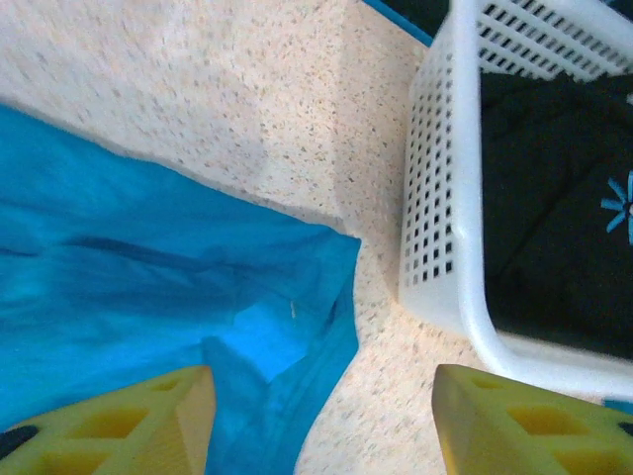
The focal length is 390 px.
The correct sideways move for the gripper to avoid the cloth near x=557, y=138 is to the left.
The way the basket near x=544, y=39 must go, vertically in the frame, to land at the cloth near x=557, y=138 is down.
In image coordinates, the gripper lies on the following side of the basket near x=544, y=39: left.
